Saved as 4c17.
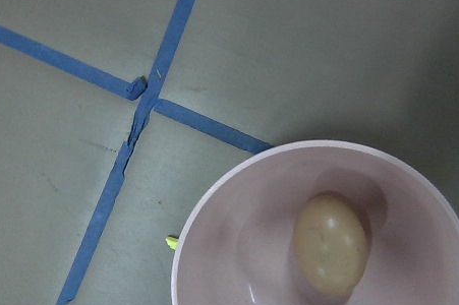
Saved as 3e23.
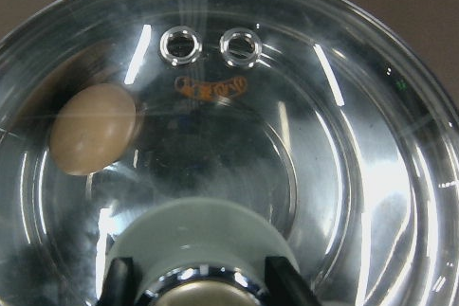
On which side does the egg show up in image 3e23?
left

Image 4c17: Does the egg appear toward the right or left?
right

